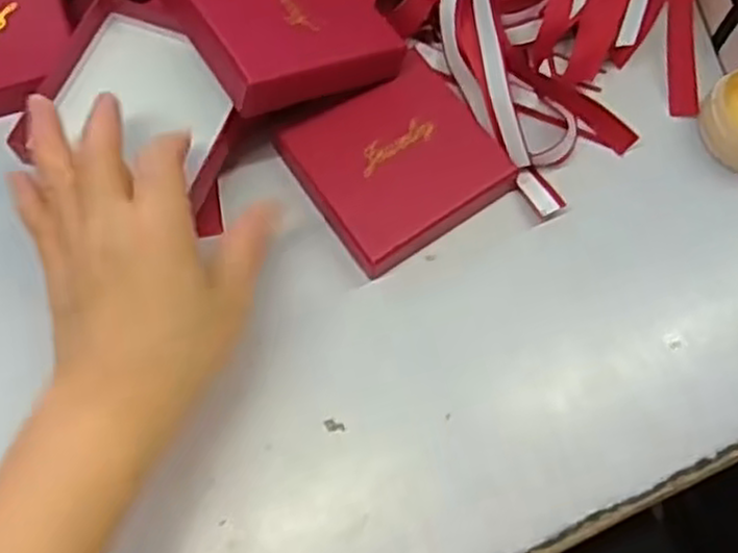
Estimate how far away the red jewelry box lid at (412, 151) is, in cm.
40.7
